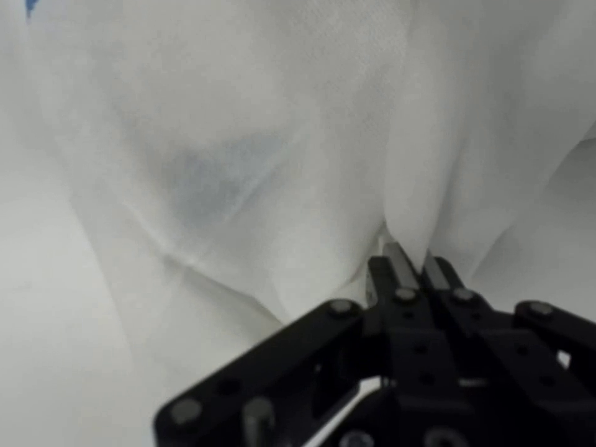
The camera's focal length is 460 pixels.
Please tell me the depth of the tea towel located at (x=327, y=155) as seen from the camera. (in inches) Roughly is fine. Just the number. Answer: 7
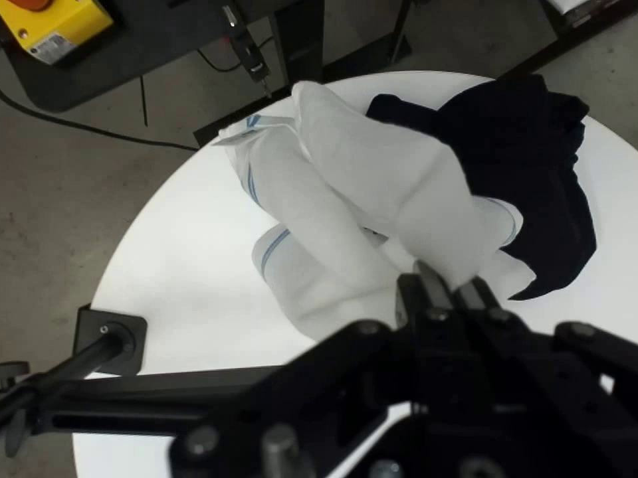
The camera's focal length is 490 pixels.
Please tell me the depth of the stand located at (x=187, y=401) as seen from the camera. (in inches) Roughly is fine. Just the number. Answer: 16
